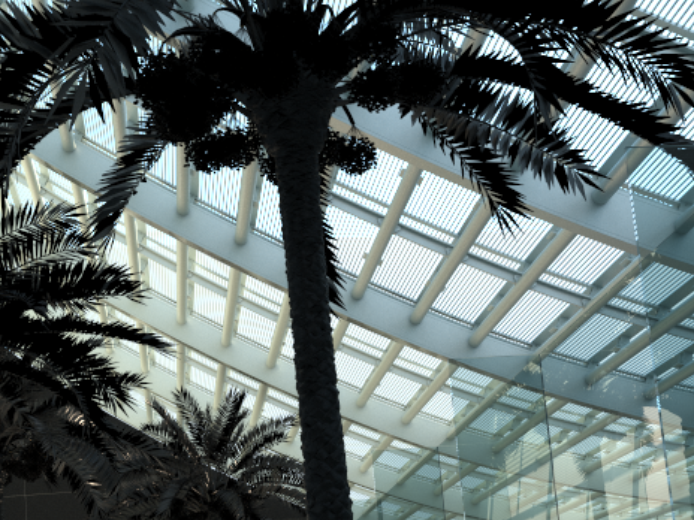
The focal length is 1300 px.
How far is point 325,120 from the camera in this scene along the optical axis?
7.86 metres

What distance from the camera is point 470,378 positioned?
6.93 m

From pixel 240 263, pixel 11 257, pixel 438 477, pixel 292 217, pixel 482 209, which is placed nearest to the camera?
pixel 292 217

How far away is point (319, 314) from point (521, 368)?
124 cm

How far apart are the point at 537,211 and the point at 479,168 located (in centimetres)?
467

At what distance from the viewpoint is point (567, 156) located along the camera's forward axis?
31.0 ft

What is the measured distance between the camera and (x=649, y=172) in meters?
4.26

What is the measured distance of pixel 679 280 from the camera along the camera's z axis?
4.16 m

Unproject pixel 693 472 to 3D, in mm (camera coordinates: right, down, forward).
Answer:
(1072, 656, 3957)

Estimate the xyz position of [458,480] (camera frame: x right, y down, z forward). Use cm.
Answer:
(78, 155, 905)

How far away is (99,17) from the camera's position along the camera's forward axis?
609 cm

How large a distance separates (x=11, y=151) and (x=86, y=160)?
13.5m

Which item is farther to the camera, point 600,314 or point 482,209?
point 482,209

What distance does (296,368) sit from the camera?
746cm

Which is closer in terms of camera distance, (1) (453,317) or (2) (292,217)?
(2) (292,217)

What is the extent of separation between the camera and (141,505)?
2501 cm

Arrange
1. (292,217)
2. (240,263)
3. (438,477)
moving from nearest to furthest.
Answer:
(292,217) → (438,477) → (240,263)

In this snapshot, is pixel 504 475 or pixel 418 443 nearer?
pixel 504 475

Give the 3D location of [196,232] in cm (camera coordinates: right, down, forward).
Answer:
(-224, -38, 1979)

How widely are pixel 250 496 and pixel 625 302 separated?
20.7 m

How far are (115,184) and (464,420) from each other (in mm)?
3720

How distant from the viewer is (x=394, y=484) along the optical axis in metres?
9.56

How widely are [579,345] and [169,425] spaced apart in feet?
67.1
